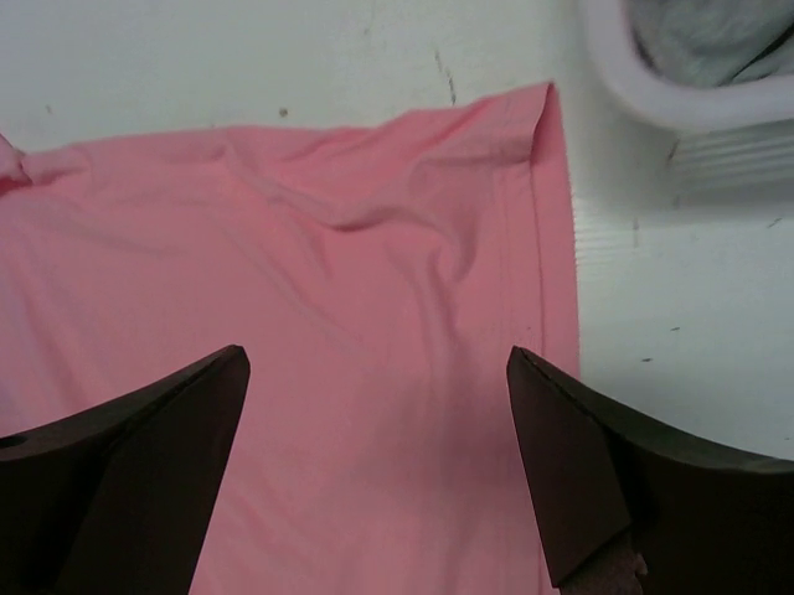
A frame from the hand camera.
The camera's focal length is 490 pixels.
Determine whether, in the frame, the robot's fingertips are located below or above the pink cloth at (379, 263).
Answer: below
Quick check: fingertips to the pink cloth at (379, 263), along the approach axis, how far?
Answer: 13 cm
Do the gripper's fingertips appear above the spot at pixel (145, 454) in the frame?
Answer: yes
